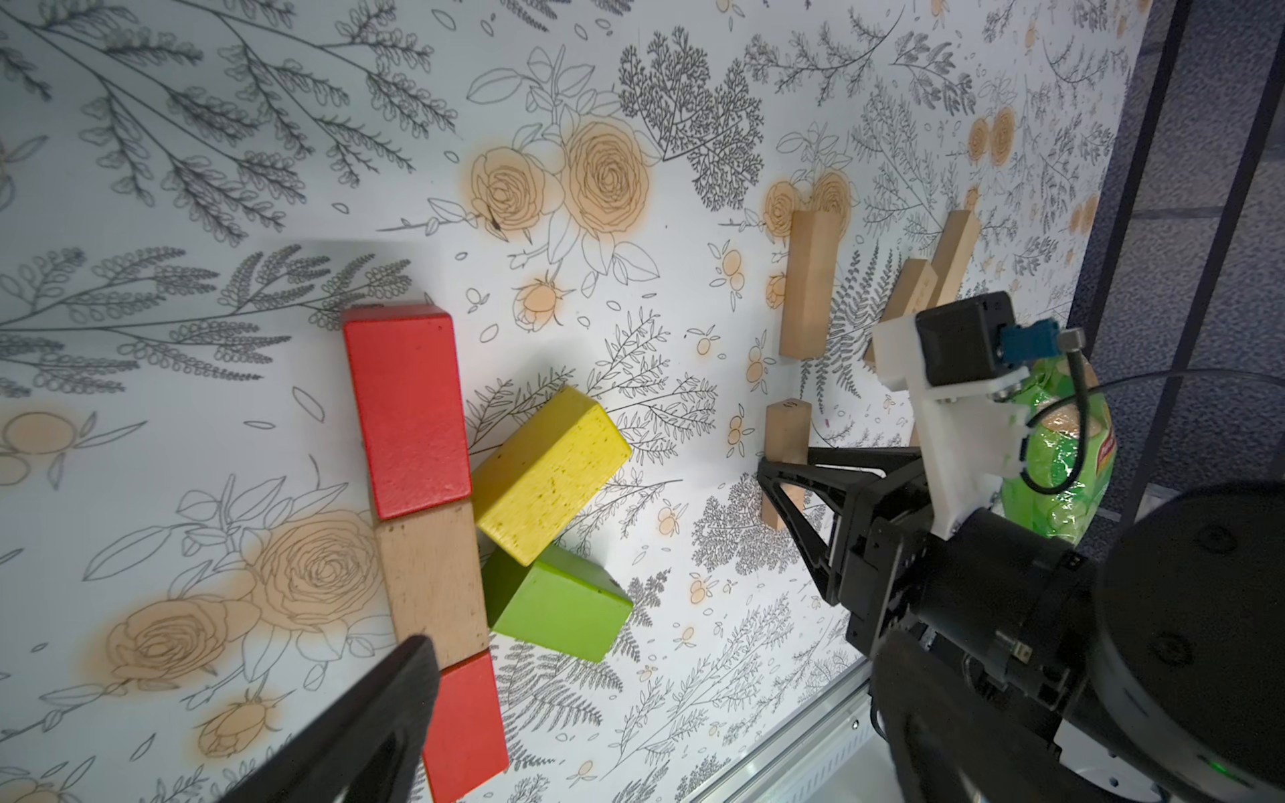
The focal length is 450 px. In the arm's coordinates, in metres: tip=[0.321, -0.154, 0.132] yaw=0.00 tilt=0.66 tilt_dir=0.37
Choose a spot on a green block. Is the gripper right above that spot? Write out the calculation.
Green block: at (555, 603)
Spot straight below the gripper: (512, 500)
Offset right in the picture ≈ 0.015 m
Offset up in the picture ≈ -0.048 m
Picture right, in the arm's axes = (cos(yaw), sin(yaw)) = (cos(0.00), sin(0.00)) = (1.000, 0.000)
Picture up, in the arm's axes = (-sin(yaw), cos(yaw)) = (0.000, 1.000)
Move = offset right × picture right + offset up × picture up = 0.015 × (1.000, 0.000) + (-0.048) × (0.000, 1.000) = (0.015, -0.048) m
New position = tip + move = (0.321, -0.154) + (0.015, -0.048) = (0.336, -0.202) m
Distance to move = √(0.015² + (-0.048)²) = 0.050 m
Lined up (within 0.02 m)? 0.050 ≥ 0.02, so no
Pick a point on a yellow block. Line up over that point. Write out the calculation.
Yellow block: at (537, 480)
Spot straight below the gripper: (512, 500)
Offset right in the picture ≈ 0.010 m
Offset up in the picture ≈ 0.005 m
Picture right, in the arm's axes = (cos(yaw), sin(yaw)) = (cos(0.00), sin(0.00)) = (1.000, 0.000)
Picture up, in the arm's axes = (-sin(yaw), cos(yaw)) = (0.000, 1.000)
Move = offset right × picture right + offset up × picture up = 0.010 × (1.000, 0.000) + 0.005 × (0.000, 1.000) = (0.010, 0.005) m
New position = tip + move = (0.321, -0.154) + (0.010, 0.005) = (0.331, -0.149) m
Distance to move = √(0.010² + 0.005²) = 0.011 m
Lined up to begin with (within 0.02 m)? 0.011 < 0.02, so yes
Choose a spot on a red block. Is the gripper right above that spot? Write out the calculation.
Red block: at (403, 366)
Spot straight below the gripper: (512, 500)
Offset right in the picture ≈ -0.029 m
Offset up in the picture ≈ 0.049 m
Picture right, in the arm's axes = (cos(yaw), sin(yaw)) = (cos(0.00), sin(0.00)) = (1.000, 0.000)
Picture up, in the arm's axes = (-sin(yaw), cos(yaw)) = (0.000, 1.000)
Move = offset right × picture right + offset up × picture up = -0.029 × (1.000, 0.000) + 0.049 × (0.000, 1.000) = (-0.029, 0.049) m
New position = tip + move = (0.321, -0.154) + (-0.029, 0.049) = (0.292, -0.105) m
Distance to move = √((-0.029)² + 0.049²) = 0.057 m
Lined up (within 0.02 m)? 0.057 ≥ 0.02, so no
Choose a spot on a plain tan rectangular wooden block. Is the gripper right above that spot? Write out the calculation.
Plain tan rectangular wooden block: at (814, 227)
Spot straight below the gripper: (512, 500)
Offset right in the picture ≈ 0.171 m
Offset up in the picture ≈ 0.096 m
Picture right, in the arm's axes = (cos(yaw), sin(yaw)) = (cos(0.00), sin(0.00)) = (1.000, 0.000)
Picture up, in the arm's axes = (-sin(yaw), cos(yaw)) = (0.000, 1.000)
Move = offset right × picture right + offset up × picture up = 0.171 × (1.000, 0.000) + 0.096 × (0.000, 1.000) = (0.171, 0.096) m
New position = tip + move = (0.321, -0.154) + (0.171, 0.096) = (0.492, -0.058) m
Distance to move = √(0.171² + 0.096²) = 0.196 m
Lined up (within 0.02 m)? 0.196 ≥ 0.02, so no
